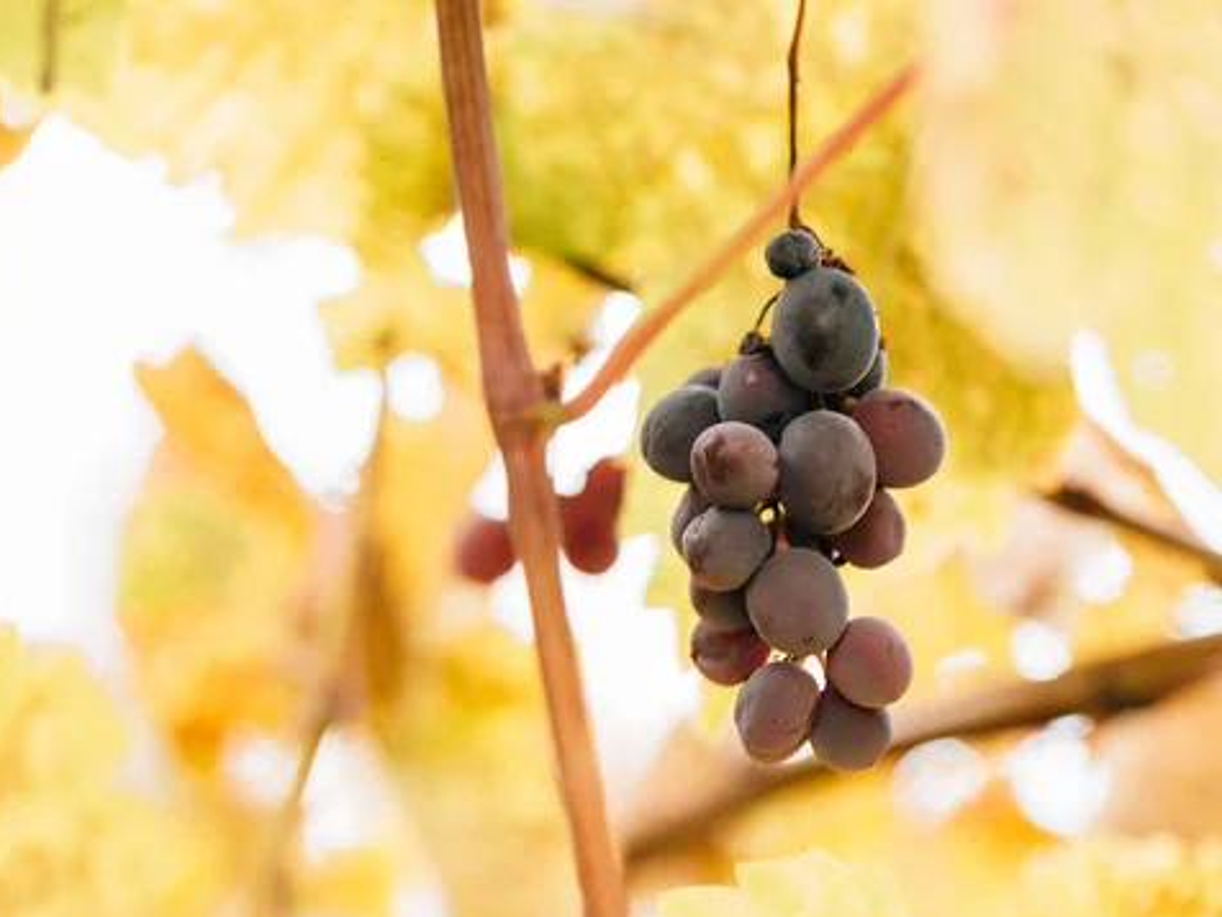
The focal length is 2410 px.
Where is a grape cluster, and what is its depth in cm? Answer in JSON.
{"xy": [794, 515], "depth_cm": 34.5}
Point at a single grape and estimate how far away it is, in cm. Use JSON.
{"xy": [825, 471], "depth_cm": 33.6}
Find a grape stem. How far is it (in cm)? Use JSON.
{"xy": [735, 245], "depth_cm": 31.8}
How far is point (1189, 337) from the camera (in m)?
0.266
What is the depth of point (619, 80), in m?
0.499
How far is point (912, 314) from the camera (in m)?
0.462
